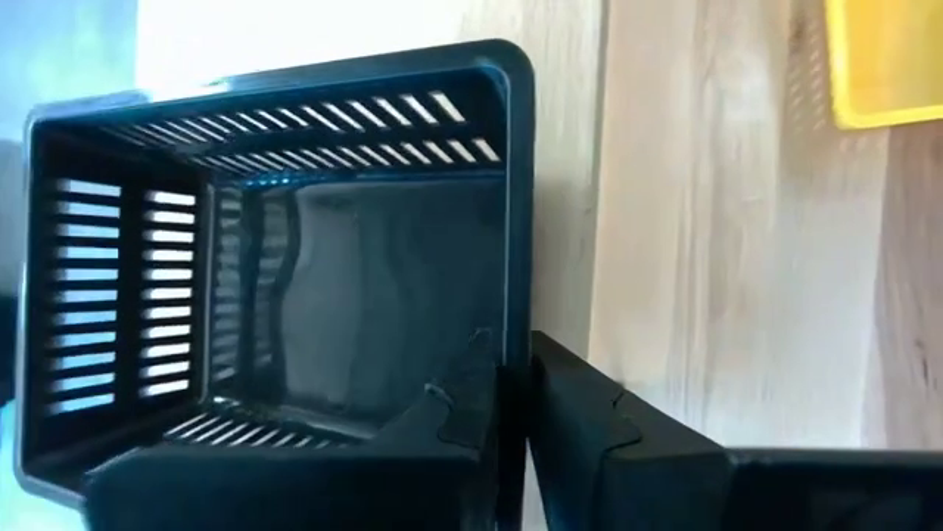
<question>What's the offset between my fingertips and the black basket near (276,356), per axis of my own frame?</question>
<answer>9.8cm to the left, 5.2cm down and 8.8cm forward in the gripper frame.</answer>
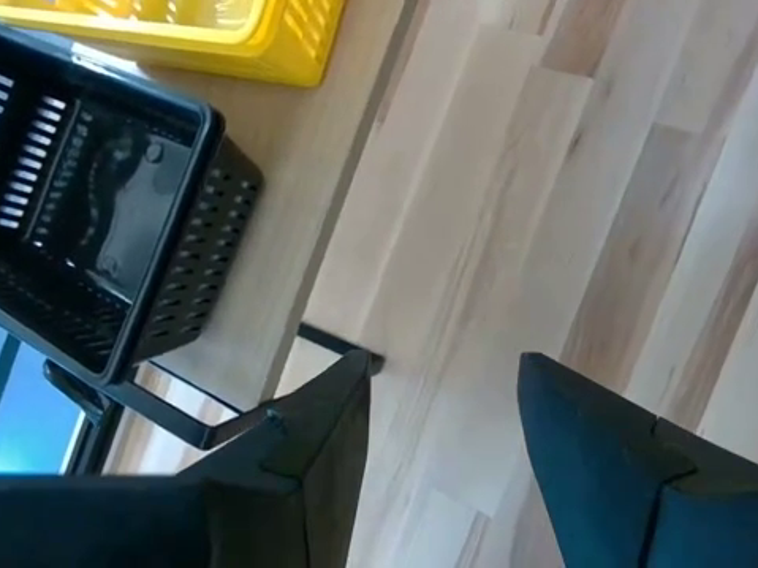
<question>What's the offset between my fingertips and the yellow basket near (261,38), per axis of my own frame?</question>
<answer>6.3cm to the left, 7.7cm up and 10.6cm forward in the gripper frame.</answer>
